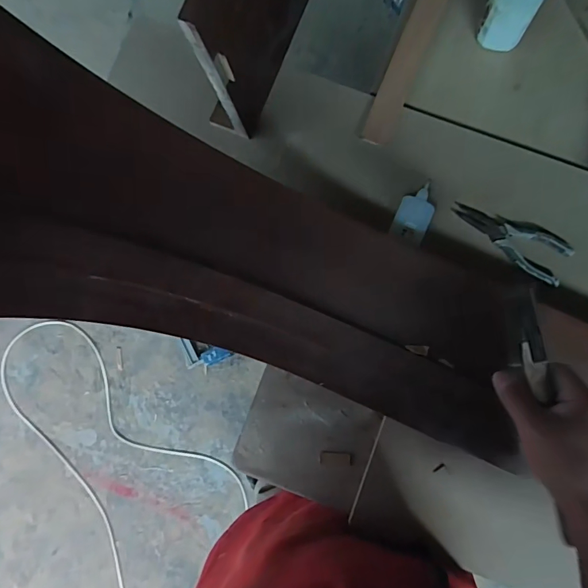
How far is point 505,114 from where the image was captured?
0.589 m

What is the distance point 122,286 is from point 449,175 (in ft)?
2.050

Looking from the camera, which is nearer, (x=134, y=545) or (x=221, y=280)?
(x=221, y=280)

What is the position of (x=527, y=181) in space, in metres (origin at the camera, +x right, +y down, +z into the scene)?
(0.386, -0.185, 0.665)

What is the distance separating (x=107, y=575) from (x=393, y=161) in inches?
61.89

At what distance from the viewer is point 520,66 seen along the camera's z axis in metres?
0.598

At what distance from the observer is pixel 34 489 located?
1.462 m

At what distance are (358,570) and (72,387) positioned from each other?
138.2 centimetres

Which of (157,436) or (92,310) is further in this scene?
(157,436)

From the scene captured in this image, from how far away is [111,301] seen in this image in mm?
434

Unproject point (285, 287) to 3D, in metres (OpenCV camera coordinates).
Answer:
(-0.008, -0.007, 0.519)

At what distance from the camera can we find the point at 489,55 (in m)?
0.609

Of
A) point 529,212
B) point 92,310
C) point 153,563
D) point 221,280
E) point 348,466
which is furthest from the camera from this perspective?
point 153,563

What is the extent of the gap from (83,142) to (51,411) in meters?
1.412

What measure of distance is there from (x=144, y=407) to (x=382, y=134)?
48.50 inches

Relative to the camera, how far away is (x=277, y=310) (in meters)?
0.528

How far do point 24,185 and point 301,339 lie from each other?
1.067 feet

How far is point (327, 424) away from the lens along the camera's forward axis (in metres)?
0.573

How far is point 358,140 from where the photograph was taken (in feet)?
1.938

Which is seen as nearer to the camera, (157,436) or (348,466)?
(348,466)

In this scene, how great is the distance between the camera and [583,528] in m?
0.333

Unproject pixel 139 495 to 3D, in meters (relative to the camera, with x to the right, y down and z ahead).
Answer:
(-0.507, 0.677, 1.432)

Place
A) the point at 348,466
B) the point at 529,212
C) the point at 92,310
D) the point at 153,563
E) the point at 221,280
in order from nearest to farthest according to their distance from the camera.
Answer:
the point at 92,310, the point at 221,280, the point at 348,466, the point at 529,212, the point at 153,563
